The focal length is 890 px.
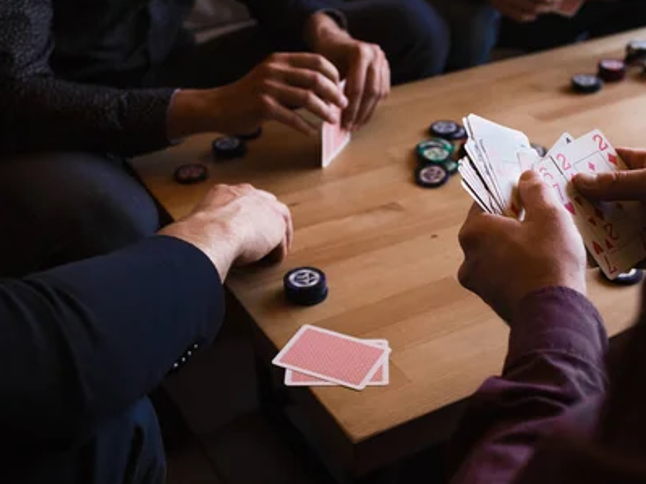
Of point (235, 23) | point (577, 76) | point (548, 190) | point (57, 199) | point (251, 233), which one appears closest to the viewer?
point (548, 190)

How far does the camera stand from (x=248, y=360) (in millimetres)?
2033

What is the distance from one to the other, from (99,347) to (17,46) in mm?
844

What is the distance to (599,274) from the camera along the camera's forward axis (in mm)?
1217

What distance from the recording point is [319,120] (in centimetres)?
158

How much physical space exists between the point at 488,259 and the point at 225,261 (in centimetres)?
35

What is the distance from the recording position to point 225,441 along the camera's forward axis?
1815 mm

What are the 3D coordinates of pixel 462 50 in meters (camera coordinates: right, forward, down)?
(0.35, 2.26, -0.49)

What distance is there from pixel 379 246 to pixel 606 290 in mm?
331

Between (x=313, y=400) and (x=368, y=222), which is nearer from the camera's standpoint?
(x=313, y=400)

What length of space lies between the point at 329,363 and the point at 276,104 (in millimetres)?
588

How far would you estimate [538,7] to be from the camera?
2.05m

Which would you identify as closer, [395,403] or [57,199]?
[395,403]

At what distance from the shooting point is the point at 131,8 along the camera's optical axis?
183cm

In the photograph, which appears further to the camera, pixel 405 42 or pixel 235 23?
pixel 235 23

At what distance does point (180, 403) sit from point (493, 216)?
1120 mm

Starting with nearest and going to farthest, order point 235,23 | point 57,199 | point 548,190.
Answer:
point 548,190
point 57,199
point 235,23

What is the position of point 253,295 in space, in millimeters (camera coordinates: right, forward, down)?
(-95, 1224, 73)

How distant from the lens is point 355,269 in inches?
49.9

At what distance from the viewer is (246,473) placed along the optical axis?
1.74 m

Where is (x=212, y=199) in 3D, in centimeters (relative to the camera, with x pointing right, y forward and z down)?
(-16, 127, -6)

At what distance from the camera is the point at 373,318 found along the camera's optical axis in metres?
1.17

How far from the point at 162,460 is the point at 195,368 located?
0.84 meters
